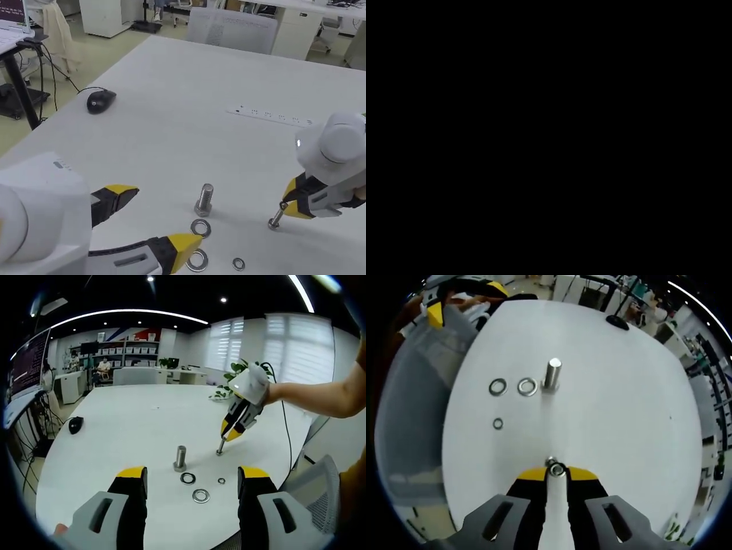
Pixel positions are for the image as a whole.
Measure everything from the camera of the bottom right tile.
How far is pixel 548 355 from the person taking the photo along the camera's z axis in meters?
0.235

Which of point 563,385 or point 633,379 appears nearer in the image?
point 563,385

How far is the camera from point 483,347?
0.730 ft

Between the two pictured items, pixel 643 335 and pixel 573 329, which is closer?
pixel 573 329

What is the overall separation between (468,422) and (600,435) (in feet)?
0.768

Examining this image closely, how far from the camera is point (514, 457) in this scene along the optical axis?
0.171 m

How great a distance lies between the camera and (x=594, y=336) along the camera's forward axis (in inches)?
11.20

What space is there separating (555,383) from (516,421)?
0.088 metres

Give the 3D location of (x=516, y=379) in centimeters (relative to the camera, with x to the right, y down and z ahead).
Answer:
(-6.9, -6.5, 20.9)

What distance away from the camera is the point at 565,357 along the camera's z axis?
240 mm

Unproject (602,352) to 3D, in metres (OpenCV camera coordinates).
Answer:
(0.125, -0.162, 0.266)

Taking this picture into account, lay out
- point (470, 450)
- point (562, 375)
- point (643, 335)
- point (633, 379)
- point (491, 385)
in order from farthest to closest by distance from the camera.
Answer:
point (643, 335), point (633, 379), point (562, 375), point (491, 385), point (470, 450)

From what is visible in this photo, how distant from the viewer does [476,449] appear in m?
0.164

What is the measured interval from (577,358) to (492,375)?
18.2 cm

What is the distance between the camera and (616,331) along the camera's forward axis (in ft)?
1.065

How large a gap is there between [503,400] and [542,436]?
3.54 inches

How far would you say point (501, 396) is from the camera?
19.6cm

